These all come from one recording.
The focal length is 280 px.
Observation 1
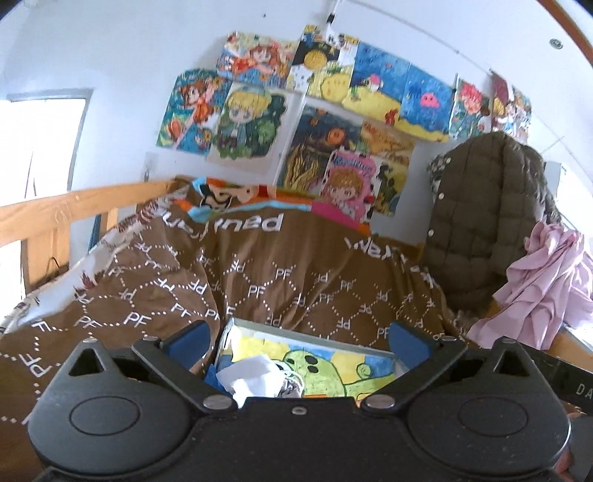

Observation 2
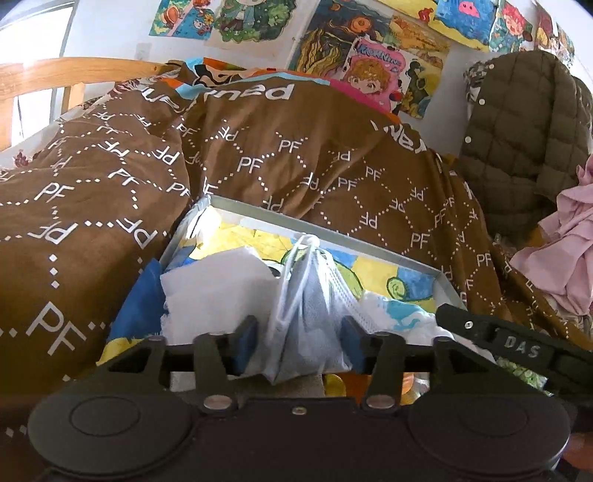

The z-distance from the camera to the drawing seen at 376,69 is 80.0 centimeters.
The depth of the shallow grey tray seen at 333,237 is 35.3 centimeters.
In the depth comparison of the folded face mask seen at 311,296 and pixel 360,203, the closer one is the folded face mask seen at 311,296.
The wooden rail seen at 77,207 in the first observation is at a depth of 38.9 centimeters.
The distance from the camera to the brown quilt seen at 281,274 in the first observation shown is 61.0 centimeters.
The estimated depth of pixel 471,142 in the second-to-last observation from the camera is 83.2 centimeters.
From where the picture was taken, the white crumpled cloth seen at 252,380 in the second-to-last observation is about 31.5 centimeters away.
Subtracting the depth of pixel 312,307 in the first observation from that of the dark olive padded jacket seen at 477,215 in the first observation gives 20.4 centimeters.
